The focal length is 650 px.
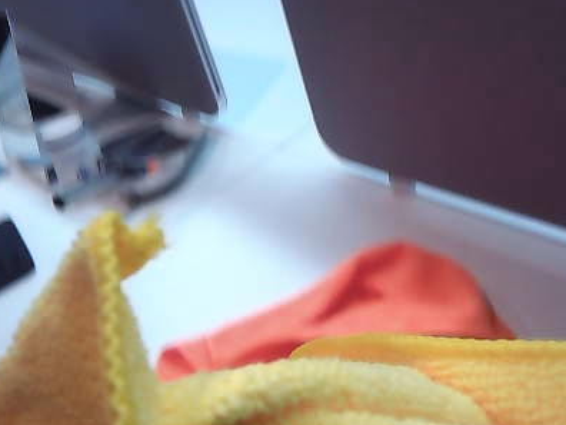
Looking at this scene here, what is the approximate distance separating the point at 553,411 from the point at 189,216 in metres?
0.62

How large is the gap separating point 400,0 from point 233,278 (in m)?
0.29

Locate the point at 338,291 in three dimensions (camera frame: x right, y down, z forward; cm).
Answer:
(4.4, 6.3, 52.4)

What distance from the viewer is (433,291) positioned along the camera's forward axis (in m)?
0.49

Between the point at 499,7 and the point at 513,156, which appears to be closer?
the point at 499,7

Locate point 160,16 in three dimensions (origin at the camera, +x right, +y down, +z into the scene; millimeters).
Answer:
(-155, -248, 815)

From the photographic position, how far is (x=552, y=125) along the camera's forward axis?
18.41 inches

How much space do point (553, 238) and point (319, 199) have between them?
231mm

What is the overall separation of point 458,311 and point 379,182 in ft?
0.79

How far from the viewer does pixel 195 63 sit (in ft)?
2.69

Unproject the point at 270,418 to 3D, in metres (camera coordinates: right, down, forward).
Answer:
(-0.002, 0.035, 0.110)

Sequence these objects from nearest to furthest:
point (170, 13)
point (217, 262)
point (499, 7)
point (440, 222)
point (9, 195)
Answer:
point (499, 7) < point (440, 222) < point (217, 262) < point (170, 13) < point (9, 195)

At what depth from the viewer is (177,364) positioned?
20.97 inches

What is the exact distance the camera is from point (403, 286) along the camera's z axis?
50.9 cm

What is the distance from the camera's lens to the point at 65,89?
1202 mm

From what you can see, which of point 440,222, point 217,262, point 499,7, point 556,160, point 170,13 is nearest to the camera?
point 499,7

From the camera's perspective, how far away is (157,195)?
2.606 feet

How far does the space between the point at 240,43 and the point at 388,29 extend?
656 millimetres

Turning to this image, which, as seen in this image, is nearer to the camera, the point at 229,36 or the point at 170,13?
the point at 170,13

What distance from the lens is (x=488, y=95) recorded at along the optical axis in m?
0.49

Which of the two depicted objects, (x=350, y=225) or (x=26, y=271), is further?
(x=26, y=271)

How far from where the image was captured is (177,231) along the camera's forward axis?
2.347 ft

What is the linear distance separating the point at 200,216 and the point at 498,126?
344mm
